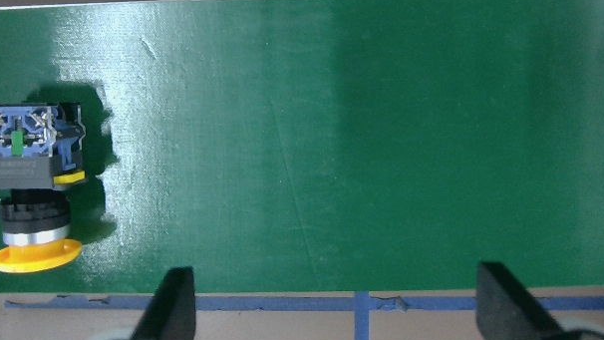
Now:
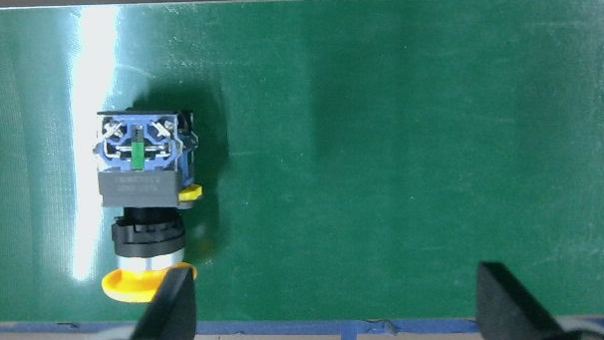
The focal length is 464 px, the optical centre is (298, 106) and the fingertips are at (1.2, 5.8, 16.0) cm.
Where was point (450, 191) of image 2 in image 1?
[458, 178]
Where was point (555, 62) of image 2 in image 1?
[559, 53]
